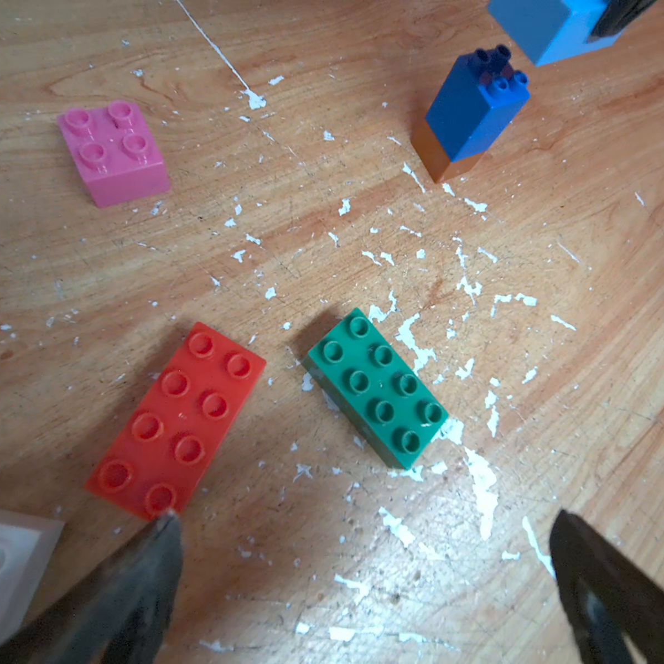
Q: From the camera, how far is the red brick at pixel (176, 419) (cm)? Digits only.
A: 13.7
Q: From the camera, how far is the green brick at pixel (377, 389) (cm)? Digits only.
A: 16.3
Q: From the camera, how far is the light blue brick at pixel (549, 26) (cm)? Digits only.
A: 13.6
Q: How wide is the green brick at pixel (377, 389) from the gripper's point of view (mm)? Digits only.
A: 35
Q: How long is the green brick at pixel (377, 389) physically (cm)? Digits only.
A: 6.2
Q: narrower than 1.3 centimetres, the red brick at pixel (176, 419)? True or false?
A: False.
